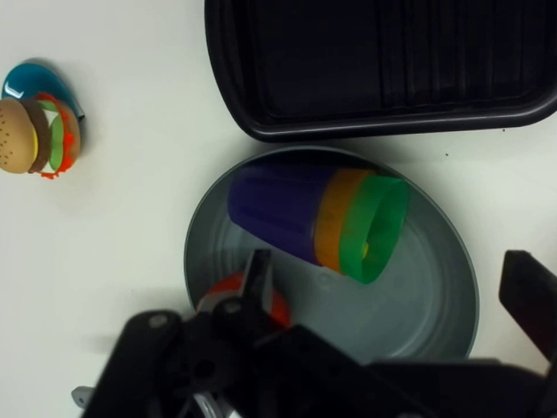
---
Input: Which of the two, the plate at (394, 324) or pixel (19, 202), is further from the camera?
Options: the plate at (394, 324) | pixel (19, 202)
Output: pixel (19, 202)
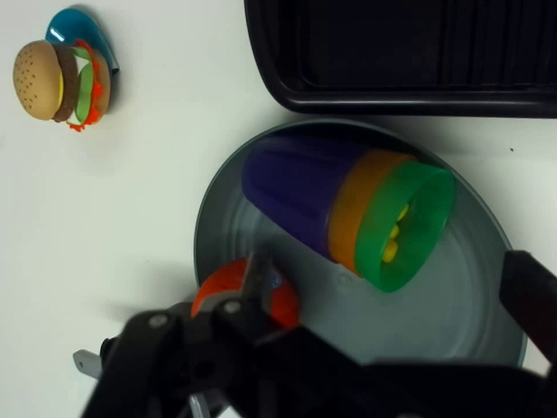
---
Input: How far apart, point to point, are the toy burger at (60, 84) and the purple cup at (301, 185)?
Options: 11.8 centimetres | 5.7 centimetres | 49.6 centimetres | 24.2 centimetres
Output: 24.2 centimetres
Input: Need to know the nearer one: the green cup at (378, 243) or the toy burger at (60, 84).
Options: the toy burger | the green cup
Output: the green cup
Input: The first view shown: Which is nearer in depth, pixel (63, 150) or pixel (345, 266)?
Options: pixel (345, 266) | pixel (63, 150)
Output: pixel (345, 266)
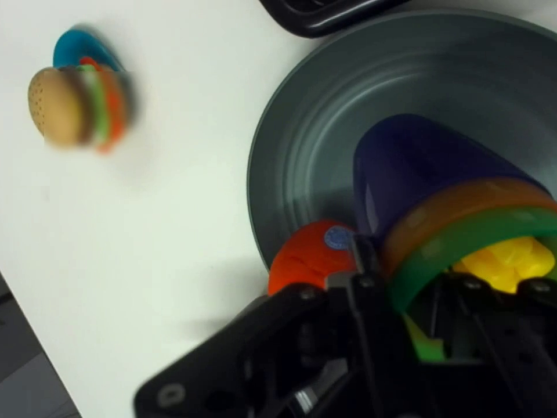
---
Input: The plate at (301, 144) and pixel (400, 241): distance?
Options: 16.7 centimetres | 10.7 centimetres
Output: 16.7 centimetres
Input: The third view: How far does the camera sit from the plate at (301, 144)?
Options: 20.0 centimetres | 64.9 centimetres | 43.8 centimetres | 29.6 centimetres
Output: 29.6 centimetres
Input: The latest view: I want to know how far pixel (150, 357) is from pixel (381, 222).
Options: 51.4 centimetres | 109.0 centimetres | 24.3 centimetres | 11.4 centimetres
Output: 51.4 centimetres
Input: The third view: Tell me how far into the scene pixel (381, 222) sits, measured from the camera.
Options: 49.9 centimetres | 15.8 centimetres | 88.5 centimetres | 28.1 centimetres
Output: 15.8 centimetres
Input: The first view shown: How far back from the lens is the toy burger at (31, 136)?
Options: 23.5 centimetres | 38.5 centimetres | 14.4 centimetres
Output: 38.5 centimetres
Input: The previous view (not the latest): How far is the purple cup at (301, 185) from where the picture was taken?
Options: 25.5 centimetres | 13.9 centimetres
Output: 25.5 centimetres
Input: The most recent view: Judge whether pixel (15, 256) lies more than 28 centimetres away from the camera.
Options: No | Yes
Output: Yes
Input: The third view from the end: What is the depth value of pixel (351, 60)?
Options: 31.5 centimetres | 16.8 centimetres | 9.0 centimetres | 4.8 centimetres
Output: 31.5 centimetres
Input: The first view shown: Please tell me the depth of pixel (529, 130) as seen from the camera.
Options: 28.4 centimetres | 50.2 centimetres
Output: 28.4 centimetres
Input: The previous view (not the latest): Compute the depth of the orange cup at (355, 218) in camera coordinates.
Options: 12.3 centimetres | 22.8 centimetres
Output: 22.8 centimetres
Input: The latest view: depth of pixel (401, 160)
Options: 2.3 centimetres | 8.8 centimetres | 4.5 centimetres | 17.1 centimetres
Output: 17.1 centimetres
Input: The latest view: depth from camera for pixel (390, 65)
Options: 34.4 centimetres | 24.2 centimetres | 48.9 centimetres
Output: 24.2 centimetres
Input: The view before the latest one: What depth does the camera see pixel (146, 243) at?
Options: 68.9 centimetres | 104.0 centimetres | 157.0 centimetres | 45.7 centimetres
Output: 45.7 centimetres
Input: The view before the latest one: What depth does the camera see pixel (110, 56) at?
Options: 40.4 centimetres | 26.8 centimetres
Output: 40.4 centimetres
